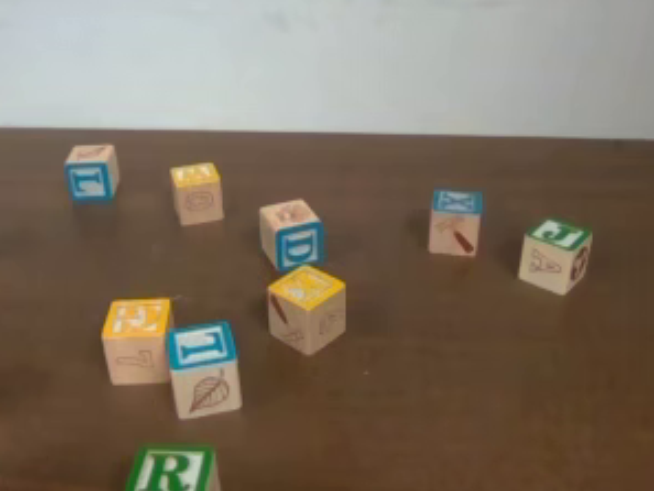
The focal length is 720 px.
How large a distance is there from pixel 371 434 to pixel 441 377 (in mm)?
53

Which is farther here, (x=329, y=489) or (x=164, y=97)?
(x=164, y=97)

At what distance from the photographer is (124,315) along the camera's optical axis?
358 mm

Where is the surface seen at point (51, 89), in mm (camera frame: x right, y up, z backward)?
(-245, 139, -628)

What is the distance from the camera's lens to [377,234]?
18.98 inches

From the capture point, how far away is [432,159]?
1.906 ft

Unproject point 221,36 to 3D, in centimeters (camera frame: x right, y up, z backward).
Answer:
(-8.9, 17.6, -59.2)

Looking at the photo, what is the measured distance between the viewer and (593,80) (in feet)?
1.939

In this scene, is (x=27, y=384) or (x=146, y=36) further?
(x=146, y=36)

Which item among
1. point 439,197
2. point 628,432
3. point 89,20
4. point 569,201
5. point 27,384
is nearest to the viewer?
point 628,432

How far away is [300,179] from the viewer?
1.822ft

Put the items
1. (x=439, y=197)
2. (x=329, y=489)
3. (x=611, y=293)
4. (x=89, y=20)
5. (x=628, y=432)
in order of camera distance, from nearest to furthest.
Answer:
1. (x=329, y=489)
2. (x=628, y=432)
3. (x=611, y=293)
4. (x=439, y=197)
5. (x=89, y=20)

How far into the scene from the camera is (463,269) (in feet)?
1.459

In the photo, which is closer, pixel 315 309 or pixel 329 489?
pixel 329 489

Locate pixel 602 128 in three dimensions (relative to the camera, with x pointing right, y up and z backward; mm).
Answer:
(238, 101, -614)

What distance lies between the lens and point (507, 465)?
0.315 metres

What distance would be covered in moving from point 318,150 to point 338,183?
0.064 metres

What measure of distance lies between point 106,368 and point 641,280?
1.029 feet

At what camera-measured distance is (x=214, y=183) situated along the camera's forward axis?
490mm

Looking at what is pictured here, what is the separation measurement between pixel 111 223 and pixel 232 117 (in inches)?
7.03

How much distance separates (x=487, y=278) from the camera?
438 millimetres

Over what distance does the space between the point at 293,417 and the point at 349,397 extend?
1.14 inches

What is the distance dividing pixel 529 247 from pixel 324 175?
0.624 feet
